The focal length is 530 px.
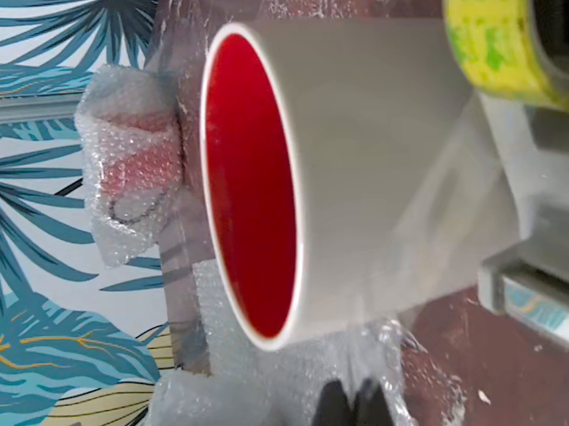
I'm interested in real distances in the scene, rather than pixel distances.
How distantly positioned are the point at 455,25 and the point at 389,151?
0.037 metres

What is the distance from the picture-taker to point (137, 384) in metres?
0.931

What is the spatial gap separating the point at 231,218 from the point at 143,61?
70.4 cm

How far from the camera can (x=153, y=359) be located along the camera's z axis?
3.095ft

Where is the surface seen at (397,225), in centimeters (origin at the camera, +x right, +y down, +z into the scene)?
(2.7, 0.2, 12.4)

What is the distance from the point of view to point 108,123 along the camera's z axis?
59.0 cm

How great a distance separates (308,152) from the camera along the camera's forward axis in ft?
0.374

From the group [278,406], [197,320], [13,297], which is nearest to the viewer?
[278,406]

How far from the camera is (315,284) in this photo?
0.398 feet

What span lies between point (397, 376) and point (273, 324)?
0.107m

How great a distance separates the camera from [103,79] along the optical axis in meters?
0.645

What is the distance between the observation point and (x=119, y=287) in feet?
3.096

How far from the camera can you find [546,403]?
17.0cm

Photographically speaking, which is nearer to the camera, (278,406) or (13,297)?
(278,406)

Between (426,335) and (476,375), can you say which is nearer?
(476,375)

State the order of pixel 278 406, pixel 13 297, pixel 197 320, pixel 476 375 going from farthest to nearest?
1. pixel 13 297
2. pixel 197 320
3. pixel 278 406
4. pixel 476 375

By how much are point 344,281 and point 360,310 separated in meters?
0.014

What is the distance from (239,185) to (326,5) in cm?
12.0

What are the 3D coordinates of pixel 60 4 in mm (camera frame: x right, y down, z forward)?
(-278, -247, 671)

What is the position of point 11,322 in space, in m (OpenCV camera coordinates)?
(-0.397, 0.139, 0.890)

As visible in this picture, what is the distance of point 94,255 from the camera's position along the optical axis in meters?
0.941

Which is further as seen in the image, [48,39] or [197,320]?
[48,39]
